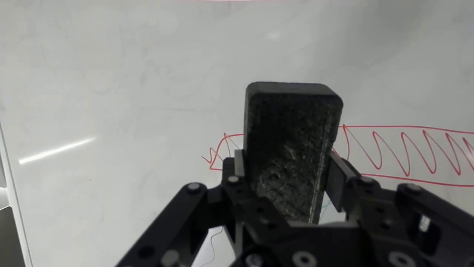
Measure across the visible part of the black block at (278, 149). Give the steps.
True size ~ 4.9 cm
Endpoints: (243, 146), (329, 154)
Size in pixels = sqrt((329 - 243)**2 + (154 - 146)**2) = 86 px
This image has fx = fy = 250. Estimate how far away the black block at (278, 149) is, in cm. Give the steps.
Distance = focal length * true size / size in pixels = 250 * 4.9 / 86 = 14.2 cm
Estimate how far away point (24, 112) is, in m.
0.448
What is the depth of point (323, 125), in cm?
13.9
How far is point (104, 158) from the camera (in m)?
0.433
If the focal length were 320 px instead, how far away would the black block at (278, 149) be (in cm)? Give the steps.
Distance = focal length * true size / size in pixels = 320 * 4.9 / 86 = 18.2 cm
